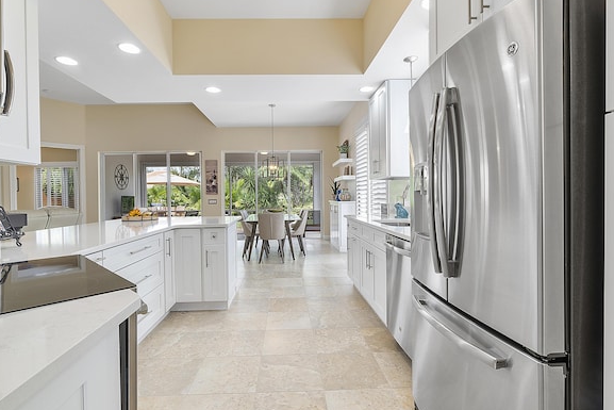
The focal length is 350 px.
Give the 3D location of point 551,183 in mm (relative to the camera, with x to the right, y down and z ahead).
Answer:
(650, -57, 934)

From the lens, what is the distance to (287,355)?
2436mm

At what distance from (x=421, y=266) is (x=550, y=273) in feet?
2.41

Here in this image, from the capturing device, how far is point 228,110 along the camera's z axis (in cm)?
635

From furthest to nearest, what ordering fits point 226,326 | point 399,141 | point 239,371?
point 399,141 > point 226,326 > point 239,371

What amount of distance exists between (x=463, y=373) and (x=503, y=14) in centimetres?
120

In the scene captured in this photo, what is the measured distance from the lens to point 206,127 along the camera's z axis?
7.91m

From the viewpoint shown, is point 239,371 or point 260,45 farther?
point 260,45

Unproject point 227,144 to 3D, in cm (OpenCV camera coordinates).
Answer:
(-187, -142, 802)

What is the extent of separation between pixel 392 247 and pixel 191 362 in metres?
1.57

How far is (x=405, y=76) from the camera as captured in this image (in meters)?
3.62

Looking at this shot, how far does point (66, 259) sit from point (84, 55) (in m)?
2.33

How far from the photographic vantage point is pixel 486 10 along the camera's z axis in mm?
1343

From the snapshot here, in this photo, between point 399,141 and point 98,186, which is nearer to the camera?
point 399,141

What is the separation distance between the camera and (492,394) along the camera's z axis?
1130 mm

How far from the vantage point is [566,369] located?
953 millimetres

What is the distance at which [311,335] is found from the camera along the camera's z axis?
2.76 meters

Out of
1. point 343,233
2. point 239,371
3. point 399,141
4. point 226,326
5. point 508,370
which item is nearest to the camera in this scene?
point 508,370

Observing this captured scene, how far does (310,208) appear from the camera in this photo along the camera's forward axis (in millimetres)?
8584

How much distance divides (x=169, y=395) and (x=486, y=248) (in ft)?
6.05

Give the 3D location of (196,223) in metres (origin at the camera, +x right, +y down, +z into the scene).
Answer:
(-1.11, 0.18, 3.44)

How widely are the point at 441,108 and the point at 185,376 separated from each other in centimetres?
209

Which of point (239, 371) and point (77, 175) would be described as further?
point (77, 175)
